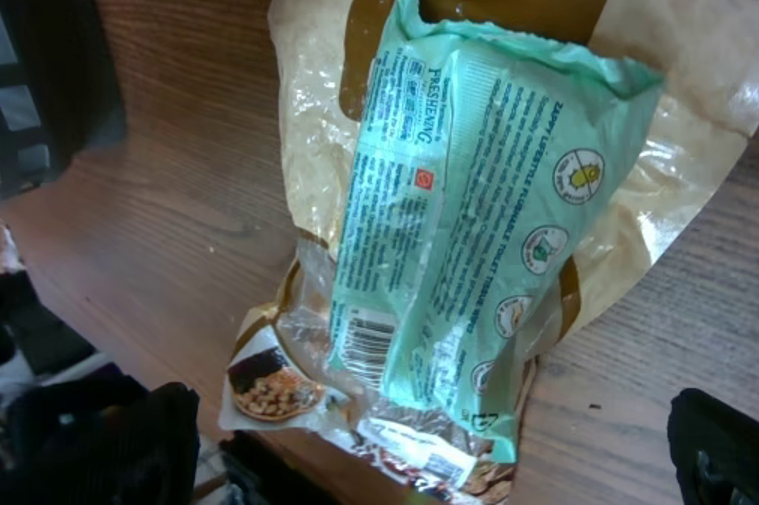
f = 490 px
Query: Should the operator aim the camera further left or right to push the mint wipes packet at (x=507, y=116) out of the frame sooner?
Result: left
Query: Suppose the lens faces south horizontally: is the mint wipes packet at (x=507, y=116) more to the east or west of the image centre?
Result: west
